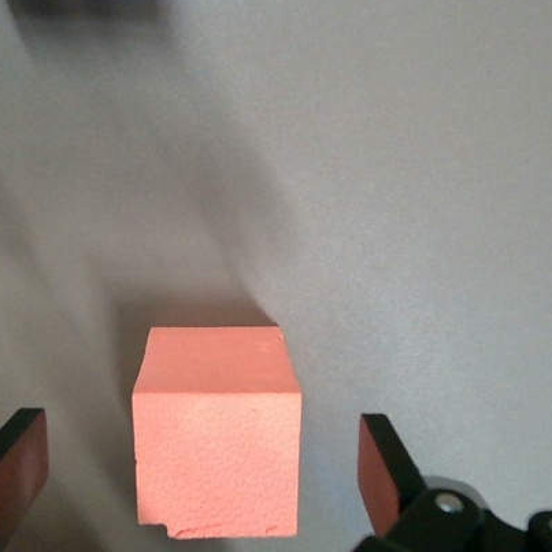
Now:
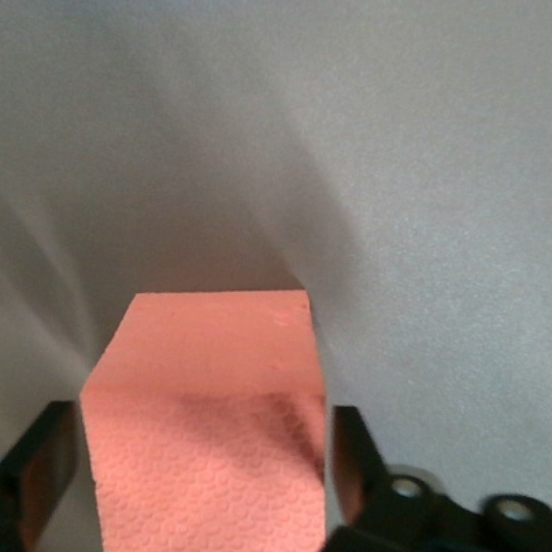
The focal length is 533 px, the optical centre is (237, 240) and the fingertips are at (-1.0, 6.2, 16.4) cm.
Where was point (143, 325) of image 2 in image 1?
[163, 349]
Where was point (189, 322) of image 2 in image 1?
[197, 349]
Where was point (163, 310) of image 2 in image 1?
[176, 339]
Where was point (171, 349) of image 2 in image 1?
[189, 367]
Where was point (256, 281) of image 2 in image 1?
[242, 320]
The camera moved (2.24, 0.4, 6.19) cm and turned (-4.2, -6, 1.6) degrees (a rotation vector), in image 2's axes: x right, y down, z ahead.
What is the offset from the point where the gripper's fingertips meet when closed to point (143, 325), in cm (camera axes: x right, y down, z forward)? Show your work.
Same point in image 1: (163, 349)
Lens distortion: small
Without the rotation = (163, 349) rotated by (4.2, 6, -1.6) degrees = (222, 309)
Shift in x = 222 − 143 = 79 px
Pixels from centre = 222 − 237 = -15 px
Depth = (focal length × move right − pixels from centre × move ahead) ÷ shift = (533 × 2.24 − (-15) × 6.19) ÷ 79 = (1193.92 − (-92.85)) ÷ 79 = 1286.77 ÷ 79 = 16.3 cm
Right of the camera = (x − centre x) × depth ÷ focal length = (143 − 237) × 16.3 ÷ 533 = -2.9 cm
Down from the camera = (y − centre y) × depth ÷ focal length = (325 − 240) × 16.3 ÷ 533 = 2.6 cm
From the fingertips = (right, down, depth) − fingertips = (-2.9, 2.6, 16.3) − (-1.0, 6.2, 16.4) = (-1.9, -3.6, -0.1) cm
Between the fingers? no
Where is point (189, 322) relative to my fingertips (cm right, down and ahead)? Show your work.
Same point in image 1: (197, 349)
Lens distortion: small
Without the rotation = (197, 349) rotated by (4.2, 6, -1.6) degrees = (256, 309)
Shift in x = 256 − 189 = 67 px
Pixels from centre = 256 − 237 = 19 px
Depth = (focal length × move right − pixels from centre × move ahead) ÷ shift = (533 × 2.24 − 19 × 6.19) ÷ 67 = (1193.92 − 117.61) ÷ 67 = 1076.31 ÷ 67 = 16.1 cm
Right of the camera = (x − centre x) × depth ÷ focal length = (189 − 237) × 16.1 ÷ 533 = -1.4 cm
Down from the camera = (y − centre y) × depth ÷ focal length = (322 − 240) × 16.1 ÷ 533 = 2.5 cm
From the fingertips = (right, down, depth) − fingertips = (-1.4, 2.5, 16.1) − (-1.0, 6.2, 16.4) = (-0.4, -3.7, -0.3) cm
Between the fingers? no
